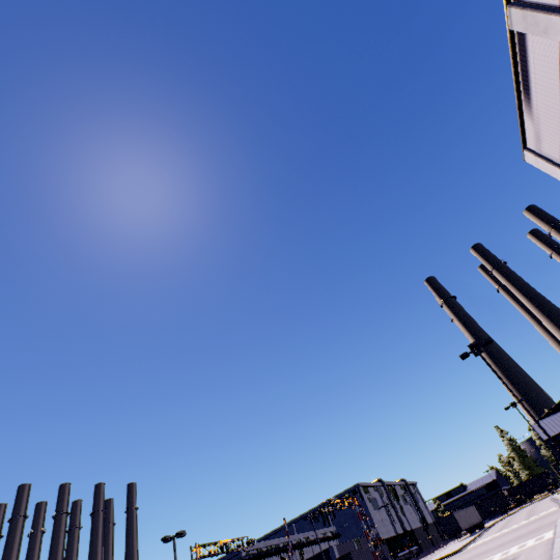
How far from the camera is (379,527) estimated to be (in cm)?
7007

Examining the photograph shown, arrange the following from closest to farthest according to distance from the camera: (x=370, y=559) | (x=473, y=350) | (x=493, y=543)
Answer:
(x=473, y=350) → (x=493, y=543) → (x=370, y=559)

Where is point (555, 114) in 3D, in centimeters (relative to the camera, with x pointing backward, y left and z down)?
(-1448, -1251, -745)

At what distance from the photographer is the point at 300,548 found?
61461 mm

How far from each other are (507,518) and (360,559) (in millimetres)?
36190

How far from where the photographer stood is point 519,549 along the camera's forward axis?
689 inches

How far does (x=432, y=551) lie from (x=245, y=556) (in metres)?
31.8

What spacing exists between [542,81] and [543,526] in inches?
1111

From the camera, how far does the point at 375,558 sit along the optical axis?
127 ft

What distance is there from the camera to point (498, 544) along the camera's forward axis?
24.1 metres

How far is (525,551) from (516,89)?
2266 cm

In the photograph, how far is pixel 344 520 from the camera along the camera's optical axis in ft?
240

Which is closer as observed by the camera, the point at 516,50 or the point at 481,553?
the point at 516,50

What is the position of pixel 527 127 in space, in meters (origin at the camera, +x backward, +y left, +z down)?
(-16.80, -12.99, -7.97)

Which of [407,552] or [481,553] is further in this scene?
[407,552]

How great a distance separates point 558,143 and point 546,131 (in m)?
0.85

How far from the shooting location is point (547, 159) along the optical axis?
1700 cm

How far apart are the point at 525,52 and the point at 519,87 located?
1950mm

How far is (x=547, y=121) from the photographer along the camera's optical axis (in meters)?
15.3

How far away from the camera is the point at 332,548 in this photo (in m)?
57.5

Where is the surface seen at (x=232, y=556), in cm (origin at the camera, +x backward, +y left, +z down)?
(-5282, 724, 4411)

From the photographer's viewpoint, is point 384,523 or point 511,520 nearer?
point 511,520

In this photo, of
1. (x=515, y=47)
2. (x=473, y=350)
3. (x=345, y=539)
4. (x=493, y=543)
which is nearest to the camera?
(x=515, y=47)
